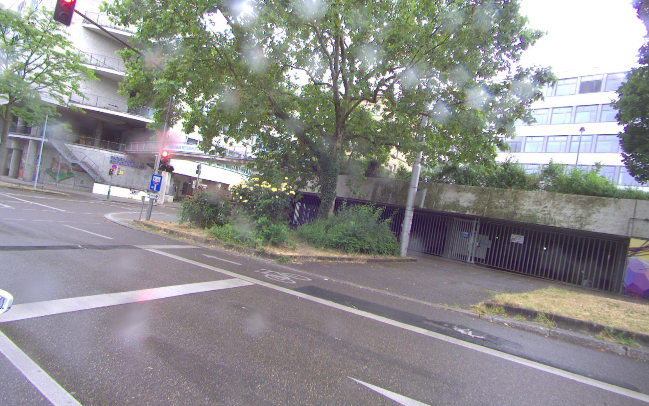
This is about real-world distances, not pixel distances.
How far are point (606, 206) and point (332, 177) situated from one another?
12.1 metres

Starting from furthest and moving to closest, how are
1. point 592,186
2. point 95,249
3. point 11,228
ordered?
1. point 592,186
2. point 11,228
3. point 95,249

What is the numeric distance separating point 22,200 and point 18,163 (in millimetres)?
31184

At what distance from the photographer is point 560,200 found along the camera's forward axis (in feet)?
51.1

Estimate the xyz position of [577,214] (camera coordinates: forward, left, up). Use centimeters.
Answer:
(1502, -1135, -11)

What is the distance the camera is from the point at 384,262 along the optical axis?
43.2ft

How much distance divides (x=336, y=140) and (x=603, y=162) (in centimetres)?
4243

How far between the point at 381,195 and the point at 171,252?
15080mm

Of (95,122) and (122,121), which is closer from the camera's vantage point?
(122,121)

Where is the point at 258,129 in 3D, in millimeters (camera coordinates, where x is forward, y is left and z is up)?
(21486, 4367, 5094)

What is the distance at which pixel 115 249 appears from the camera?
8.07 metres

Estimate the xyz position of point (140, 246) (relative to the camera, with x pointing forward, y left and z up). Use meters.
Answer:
(9.05, 5.02, -0.88)

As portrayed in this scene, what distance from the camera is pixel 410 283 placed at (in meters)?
8.82

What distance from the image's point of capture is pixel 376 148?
20148mm

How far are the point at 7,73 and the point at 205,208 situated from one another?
71.9 ft

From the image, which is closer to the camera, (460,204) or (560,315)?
(560,315)

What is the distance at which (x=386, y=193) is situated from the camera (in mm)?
21330

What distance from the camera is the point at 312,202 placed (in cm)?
3297

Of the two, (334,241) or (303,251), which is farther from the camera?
(334,241)

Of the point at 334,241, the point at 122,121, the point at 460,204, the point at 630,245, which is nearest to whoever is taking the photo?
the point at 334,241

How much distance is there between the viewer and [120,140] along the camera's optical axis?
46.4 metres

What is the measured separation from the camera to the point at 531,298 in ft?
26.3

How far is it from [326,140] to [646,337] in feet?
57.4
